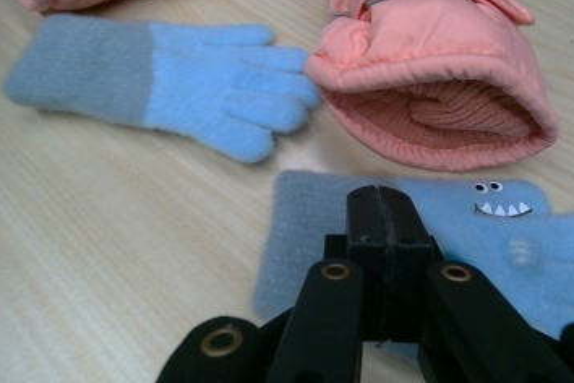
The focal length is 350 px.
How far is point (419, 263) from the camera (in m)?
0.07
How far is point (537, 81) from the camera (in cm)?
11.9
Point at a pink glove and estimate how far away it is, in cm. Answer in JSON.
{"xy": [422, 65], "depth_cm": 11.2}
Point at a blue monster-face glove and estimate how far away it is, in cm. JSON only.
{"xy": [198, 81], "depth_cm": 15.7}
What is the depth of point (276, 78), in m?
0.16
